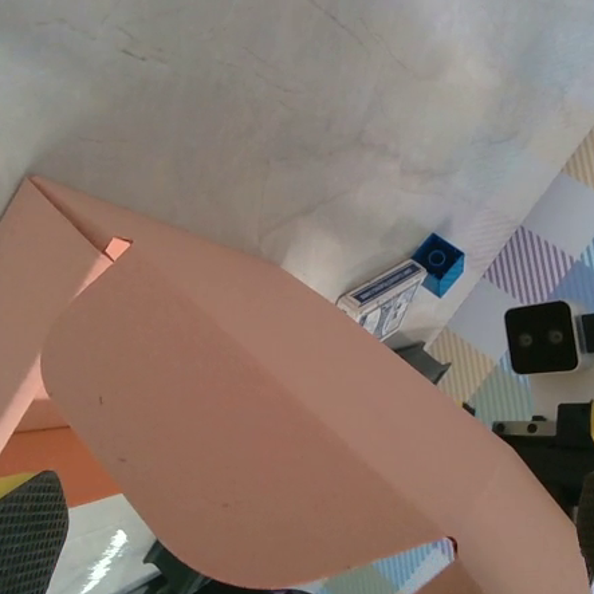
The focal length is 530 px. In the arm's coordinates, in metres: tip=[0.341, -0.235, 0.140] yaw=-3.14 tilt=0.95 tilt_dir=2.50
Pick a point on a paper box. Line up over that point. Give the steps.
Paper box: at (258, 421)
Spot straight below the gripper: (280, 464)
Offset right in the image ≈ 0.003 m
Offset up in the image ≈ -0.001 m
Image right, in the arm's axes = (cos(yaw), sin(yaw)) = (cos(-3.14), sin(-3.14)) = (-1.000, -0.002)
Image up, in the arm's axes = (-sin(yaw), cos(yaw)) = (0.002, -1.000)
Move = offset right × image right + offset up × image up = 0.003 × (-1.000, -0.002) + (-0.001) × (0.002, -1.000) = (-0.003, 0.001) m
New position = tip + move = (0.341, -0.235) + (-0.003, 0.001) = (0.338, -0.234) m
Distance to move = √((-0.003)² + 0.001²) = 0.003 m
Lined up before the move (within 0.02 m)? 0.003 < 0.02, so yes
